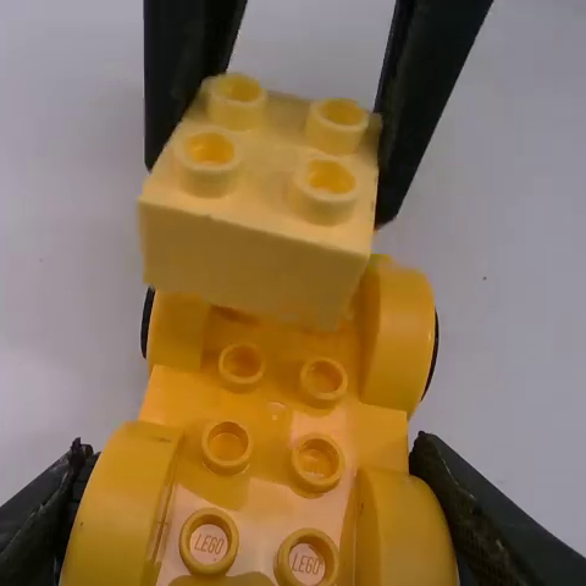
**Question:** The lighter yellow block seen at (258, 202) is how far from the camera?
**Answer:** The depth is 6.8 centimeters.

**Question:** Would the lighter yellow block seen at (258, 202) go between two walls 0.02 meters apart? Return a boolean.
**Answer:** False

